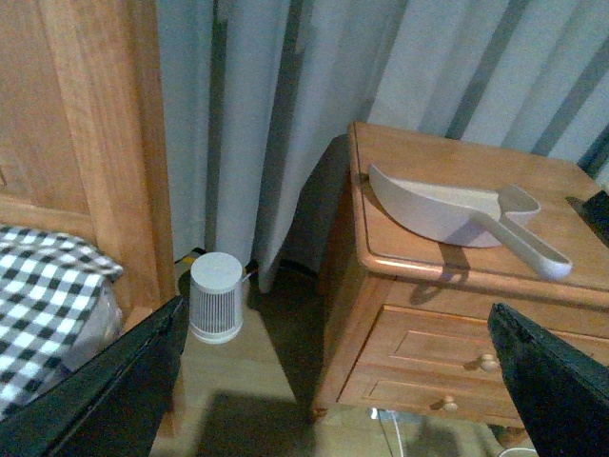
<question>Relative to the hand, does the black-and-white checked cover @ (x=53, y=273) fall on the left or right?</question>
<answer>Left</answer>
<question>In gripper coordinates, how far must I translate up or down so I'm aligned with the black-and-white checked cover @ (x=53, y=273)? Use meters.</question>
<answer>0.143 meters down</answer>
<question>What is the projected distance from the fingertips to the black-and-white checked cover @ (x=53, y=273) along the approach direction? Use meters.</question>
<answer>0.215 meters</answer>
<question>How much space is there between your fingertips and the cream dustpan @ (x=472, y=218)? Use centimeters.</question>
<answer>38.6 centimeters</answer>
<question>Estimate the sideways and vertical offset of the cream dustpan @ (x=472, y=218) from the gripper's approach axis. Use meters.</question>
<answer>0.186 meters right, then 0.134 meters down</answer>
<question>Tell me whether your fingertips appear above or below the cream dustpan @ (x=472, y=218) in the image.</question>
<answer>Below</answer>
